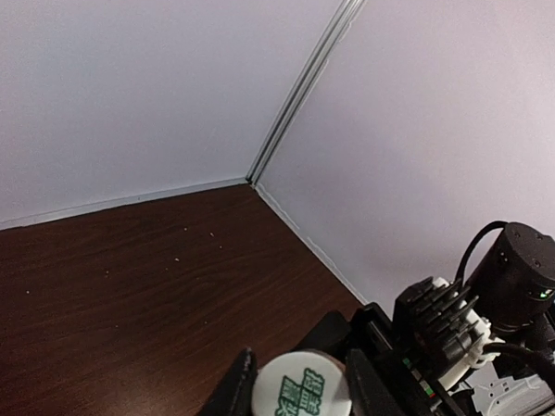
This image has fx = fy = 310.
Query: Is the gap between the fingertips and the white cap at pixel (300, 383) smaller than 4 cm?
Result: yep
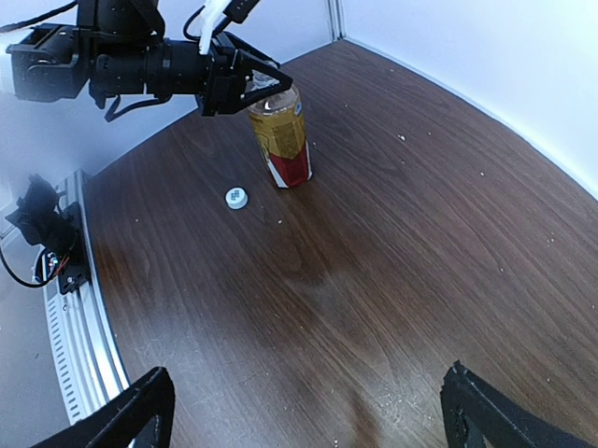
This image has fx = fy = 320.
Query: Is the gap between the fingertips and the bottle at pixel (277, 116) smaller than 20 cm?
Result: nope
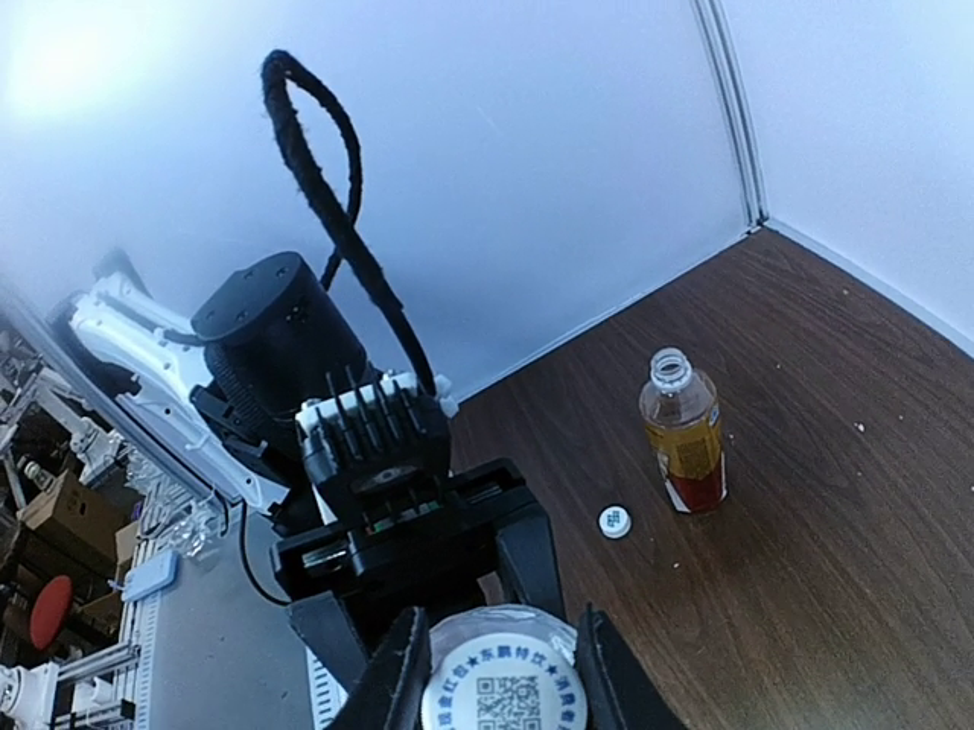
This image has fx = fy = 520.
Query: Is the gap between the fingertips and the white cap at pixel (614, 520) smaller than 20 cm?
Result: nope
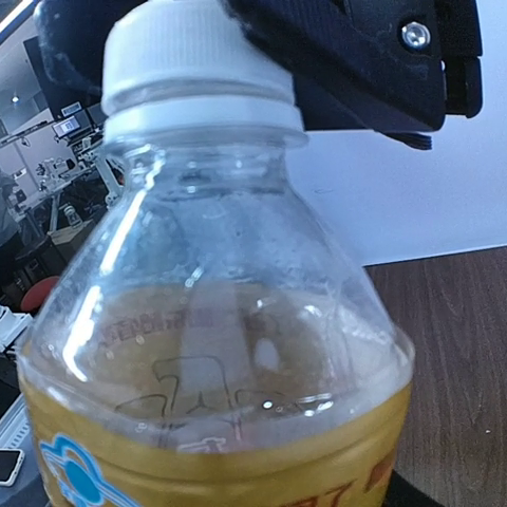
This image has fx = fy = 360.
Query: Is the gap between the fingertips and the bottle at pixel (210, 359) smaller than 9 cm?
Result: yep
